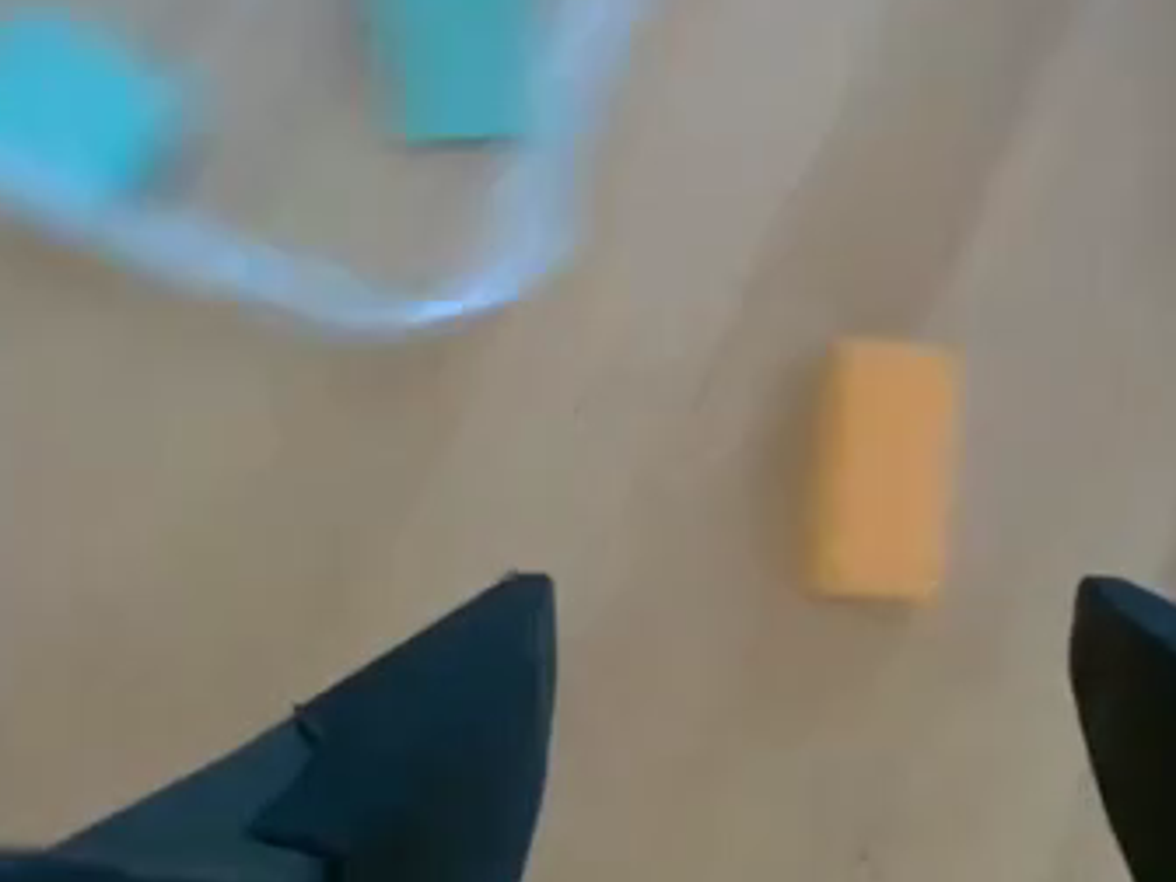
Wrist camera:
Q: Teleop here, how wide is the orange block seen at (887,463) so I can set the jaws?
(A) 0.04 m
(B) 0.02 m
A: (A) 0.04 m
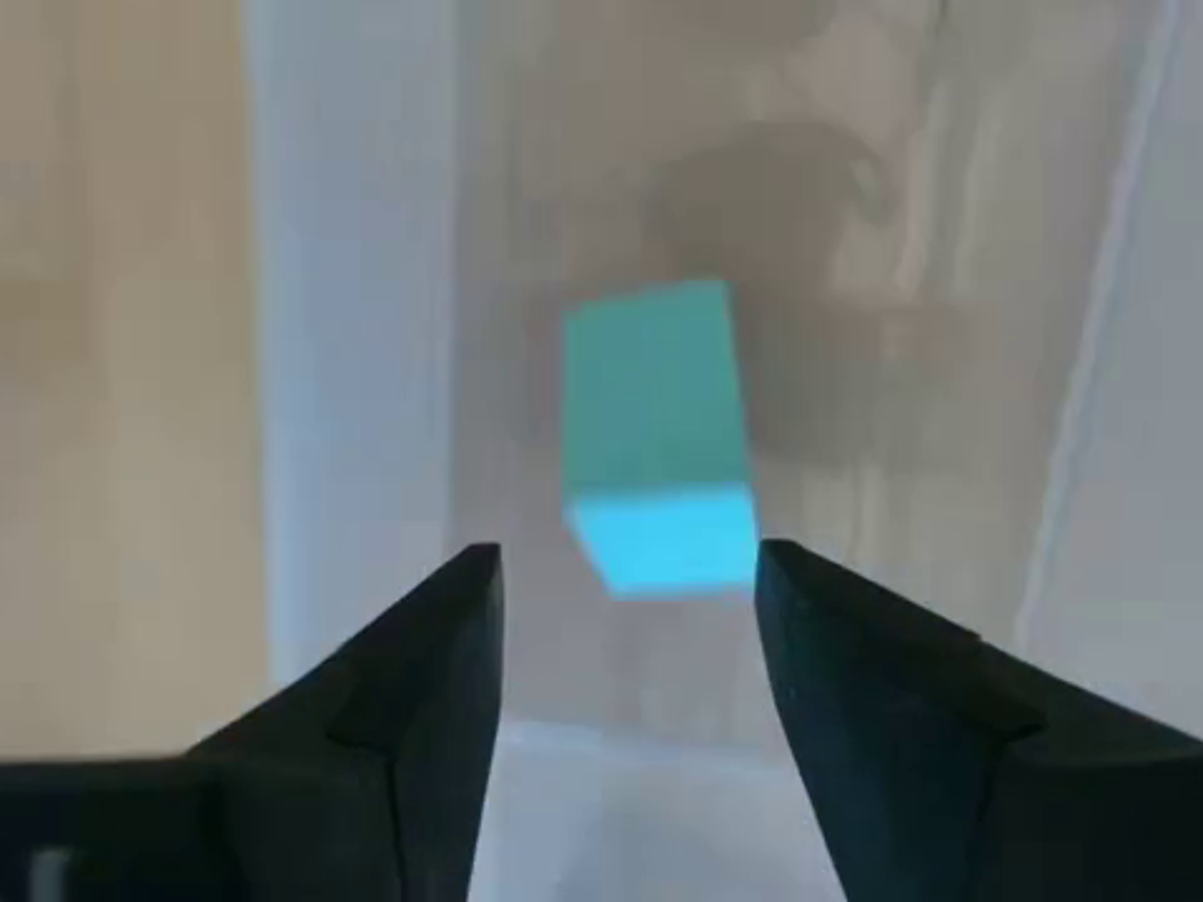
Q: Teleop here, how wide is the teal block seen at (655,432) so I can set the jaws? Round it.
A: 0.03 m
